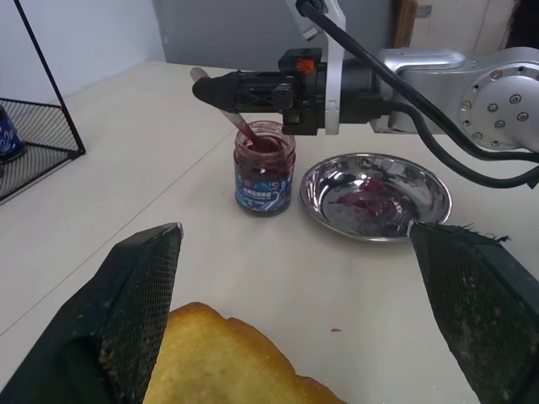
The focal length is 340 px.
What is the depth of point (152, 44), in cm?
83.4
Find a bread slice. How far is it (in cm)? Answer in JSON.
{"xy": [216, 359], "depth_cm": 19.8}
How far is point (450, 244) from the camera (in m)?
0.08
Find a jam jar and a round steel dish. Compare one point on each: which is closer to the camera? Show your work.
Jam jar: at (264, 174), depth ≈ 29.2 cm
Round steel dish: at (364, 195), depth ≈ 33.7 cm
Comparison: 29.2 < 33.7
Closer: jam jar
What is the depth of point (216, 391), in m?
0.18
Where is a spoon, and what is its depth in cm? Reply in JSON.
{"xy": [263, 145], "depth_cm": 29.6}
